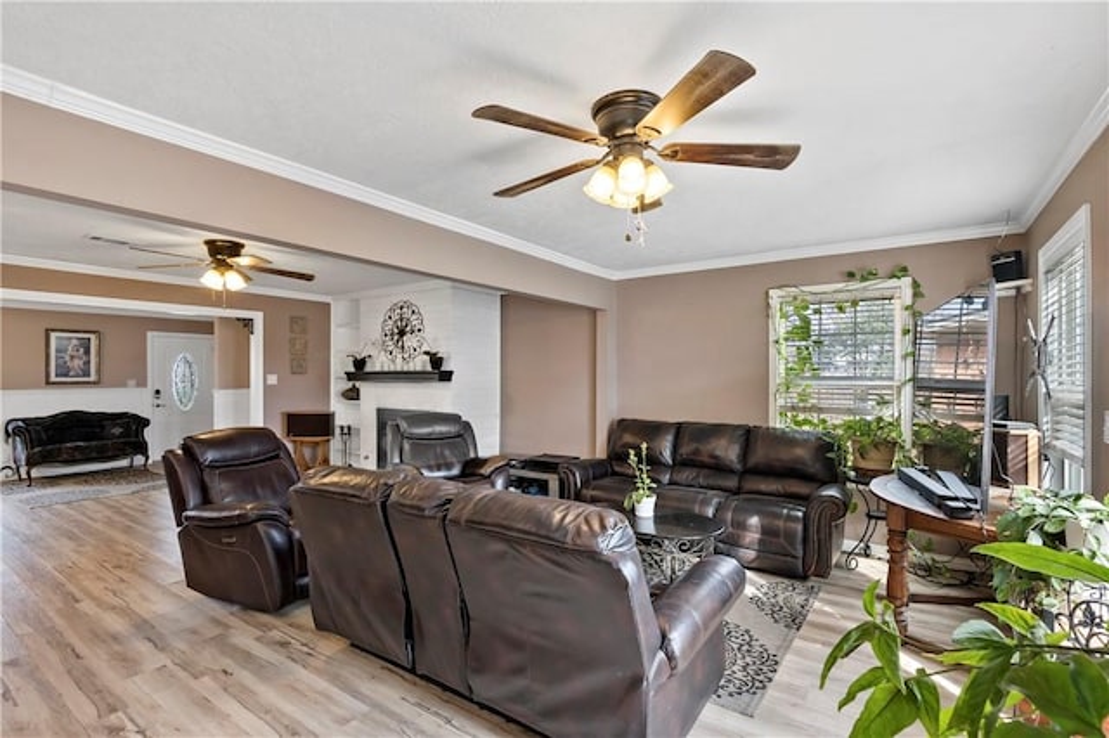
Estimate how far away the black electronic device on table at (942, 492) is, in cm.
259.2
